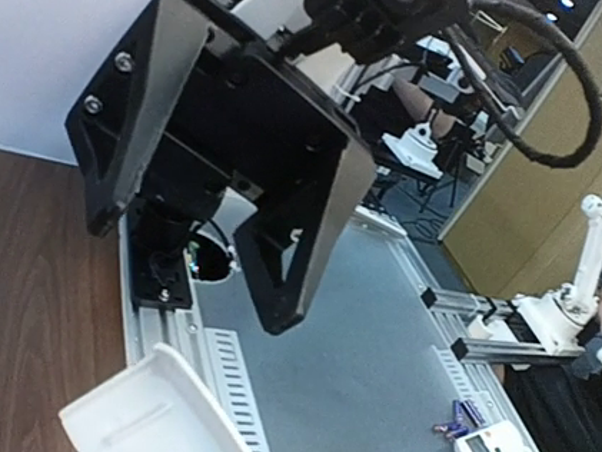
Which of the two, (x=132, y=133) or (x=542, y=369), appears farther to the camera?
(x=542, y=369)

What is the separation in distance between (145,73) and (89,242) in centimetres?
44.8

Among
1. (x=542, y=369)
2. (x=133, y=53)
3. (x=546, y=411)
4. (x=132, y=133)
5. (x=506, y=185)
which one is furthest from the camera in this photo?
(x=506, y=185)

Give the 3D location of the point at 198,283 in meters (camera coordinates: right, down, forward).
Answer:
(-0.122, 0.068, 0.559)

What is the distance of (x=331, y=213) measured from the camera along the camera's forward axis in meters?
0.17

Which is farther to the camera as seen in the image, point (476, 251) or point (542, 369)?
point (476, 251)

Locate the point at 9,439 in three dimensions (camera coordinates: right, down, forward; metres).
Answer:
(-0.227, 0.166, 0.302)

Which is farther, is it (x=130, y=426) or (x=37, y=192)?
(x=37, y=192)

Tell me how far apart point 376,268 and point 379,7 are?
68.1 centimetres

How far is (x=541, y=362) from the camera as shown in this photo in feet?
2.78

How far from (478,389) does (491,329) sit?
0.642ft

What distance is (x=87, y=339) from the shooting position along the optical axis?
420 millimetres

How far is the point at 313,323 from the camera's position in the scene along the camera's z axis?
1.997ft

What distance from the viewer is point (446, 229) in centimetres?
316.2

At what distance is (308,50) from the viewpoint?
0.576 feet

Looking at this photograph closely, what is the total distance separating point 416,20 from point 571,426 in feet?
2.97

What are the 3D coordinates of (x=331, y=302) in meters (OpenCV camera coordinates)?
(0.042, 0.106, 0.661)

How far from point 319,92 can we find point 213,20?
52mm

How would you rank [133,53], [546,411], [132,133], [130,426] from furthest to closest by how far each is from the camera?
[546,411] → [133,53] → [132,133] → [130,426]

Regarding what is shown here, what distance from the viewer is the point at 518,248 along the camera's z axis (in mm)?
2593

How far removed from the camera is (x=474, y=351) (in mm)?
724

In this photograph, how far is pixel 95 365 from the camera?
40.1 cm

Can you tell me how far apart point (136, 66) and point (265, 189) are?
0.09 meters
